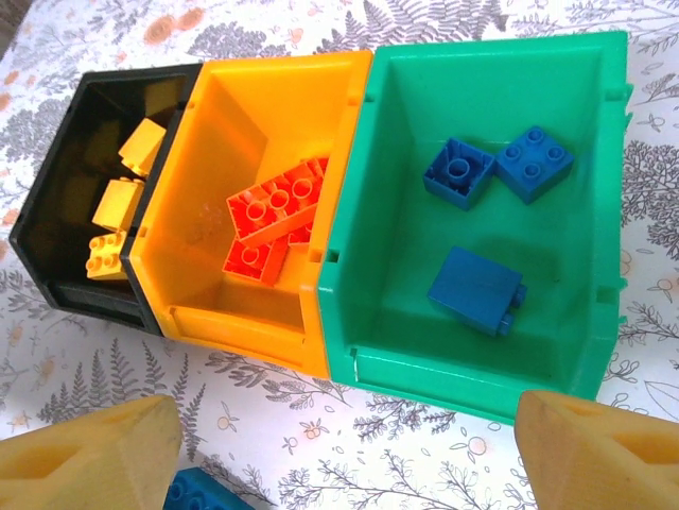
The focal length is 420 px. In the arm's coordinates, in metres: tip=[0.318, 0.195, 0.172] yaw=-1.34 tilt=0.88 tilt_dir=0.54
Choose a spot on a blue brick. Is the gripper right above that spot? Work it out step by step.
Blue brick: pixel (477, 289)
Where the gripper would land: (442, 419)
Gap right in the picture ≈ 0.029 m
Gap up in the picture ≈ 0.061 m
Picture right, in the arm's axes = (cos(yaw), sin(yaw)) = (cos(-1.34), sin(-1.34)) = (0.229, -0.973)
Picture up, in the arm's axes = (-sin(yaw), cos(yaw)) = (0.973, 0.229)
Move = gap right × picture right + gap up × picture up = 0.029 × (0.229, -0.973) + 0.061 × (0.973, 0.229) = (0.066, -0.014) m
New position = tip + move = (0.318, 0.195) + (0.066, -0.014) = (0.384, 0.181) m
Distance to move = √(0.066² + (-0.014)²) = 0.067 m
Lined up (within 0.02 m)? 0.067 ≥ 0.02, so no
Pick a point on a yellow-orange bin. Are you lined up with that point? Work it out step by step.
Yellow-orange bin: pixel (260, 116)
Where the gripper would land: (442, 419)
Gap right in the picture ≈ -0.103 m
Gap up in the picture ≈ 0.207 m
Picture right, in the arm's axes = (cos(yaw), sin(yaw)) = (cos(-1.34), sin(-1.34)) = (0.229, -0.973)
Picture up, in the arm's axes = (-sin(yaw), cos(yaw)) = (0.973, 0.229)
Move = gap right × picture right + gap up × picture up = -0.103 × (0.229, -0.973) + 0.207 × (0.973, 0.229) = (0.178, 0.148) m
New position = tip + move = (0.318, 0.195) + (0.178, 0.148) = (0.496, 0.343) m
Distance to move = √(0.178² + 0.148²) = 0.231 m
Lined up (within 0.02 m)? 0.231 ≥ 0.02, so no
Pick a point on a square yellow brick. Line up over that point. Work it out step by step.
Square yellow brick: pixel (138, 153)
Where the gripper would land: (442, 419)
Gap right in the picture ≈ -0.218 m
Gap up in the picture ≈ 0.204 m
Picture right, in the arm's axes = (cos(yaw), sin(yaw)) = (cos(-1.34), sin(-1.34)) = (0.229, -0.973)
Picture up, in the arm's axes = (-sin(yaw), cos(yaw)) = (0.973, 0.229)
Move = gap right × picture right + gap up × picture up = -0.218 × (0.229, -0.973) + 0.204 × (0.973, 0.229) = (0.149, 0.259) m
New position = tip + move = (0.318, 0.195) + (0.149, 0.259) = (0.467, 0.454) m
Distance to move = √(0.149² + 0.259²) = 0.299 m
Lined up before the move (within 0.02 m)? 0.299 ≥ 0.02, so no
